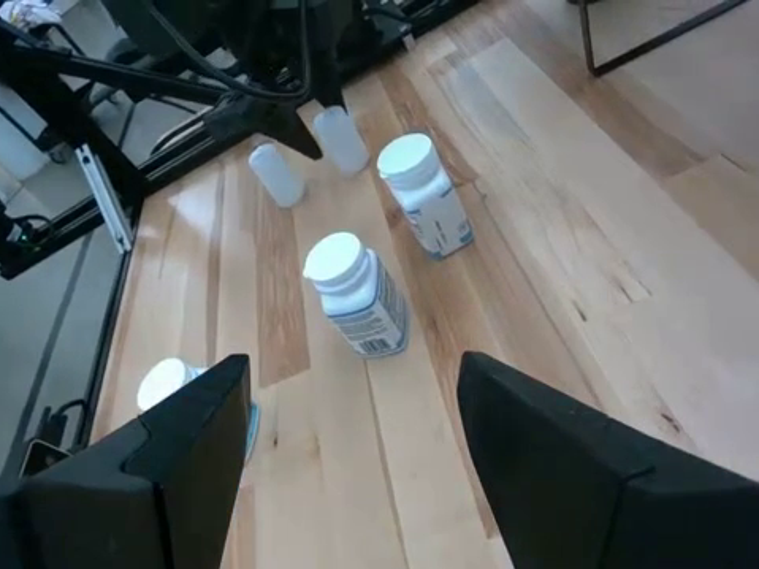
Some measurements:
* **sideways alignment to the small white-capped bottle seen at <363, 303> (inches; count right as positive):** 1.0
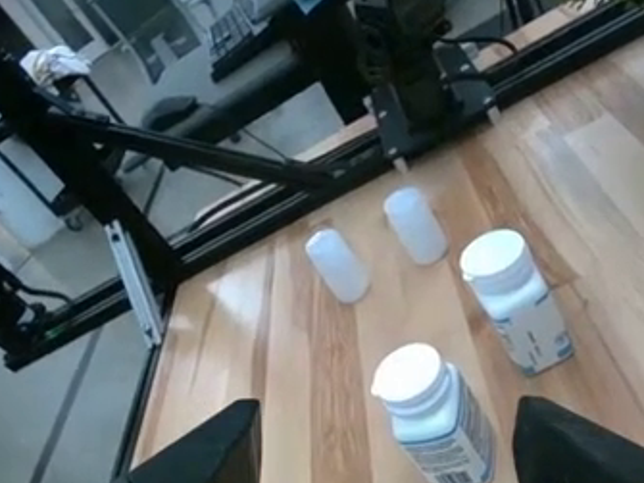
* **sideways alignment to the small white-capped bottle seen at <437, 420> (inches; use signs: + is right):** 1.8
